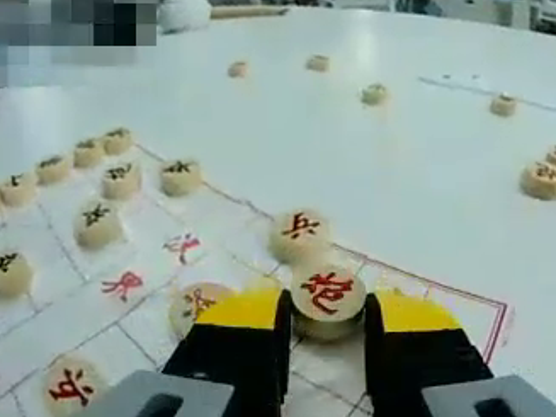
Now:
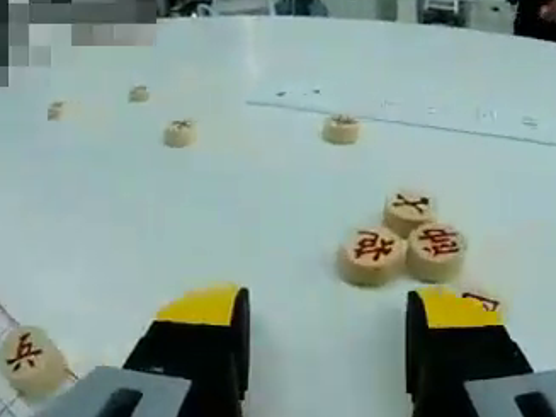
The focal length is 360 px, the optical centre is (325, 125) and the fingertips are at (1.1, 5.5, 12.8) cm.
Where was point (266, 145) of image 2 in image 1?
[447, 110]
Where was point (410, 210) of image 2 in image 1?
out of view
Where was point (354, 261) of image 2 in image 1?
[537, 178]
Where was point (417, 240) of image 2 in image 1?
out of view
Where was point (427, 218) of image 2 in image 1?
out of view
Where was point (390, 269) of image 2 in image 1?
out of view
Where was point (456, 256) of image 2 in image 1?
out of view
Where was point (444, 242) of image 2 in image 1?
out of view
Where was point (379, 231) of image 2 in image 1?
[547, 165]
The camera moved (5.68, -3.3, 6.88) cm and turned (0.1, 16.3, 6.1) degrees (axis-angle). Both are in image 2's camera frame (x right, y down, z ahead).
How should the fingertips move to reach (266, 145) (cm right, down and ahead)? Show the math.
Match in image 1: (447, 110)
Lens distortion: too large to triangulate
Estimated depth ≈ 25.0 cm
Right of the camera = (x - centre x) · depth / focal length = (266 - 325) · 25.0 / 360 = -4.1 cm
Down from the camera = (y - centre y) · depth / focal length = (145 - 125) · 25.0 / 360 = 1.4 cm
Offset = (right, down, depth) - fingertips = (-4.1, 1.4, 25.0) - (1.1, 5.5, 12.8) = (-5.2, -4.1, 12.2) cm
Between the fingers? no
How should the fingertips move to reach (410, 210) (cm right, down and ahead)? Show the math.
Match in image 1: out of view, so can't triangulate
Estimated depth ≈ 16.5 cm
Right of the camera ≈ 4.1 cm
Down from the camera ≈ 4.0 cm
Offset = (right, down, depth) - fingertips = (4.1, 4.0, 16.5) - (1.1, 5.5, 12.8) = (3.0, -1.5, 3.7) cm
Between the fingers? no
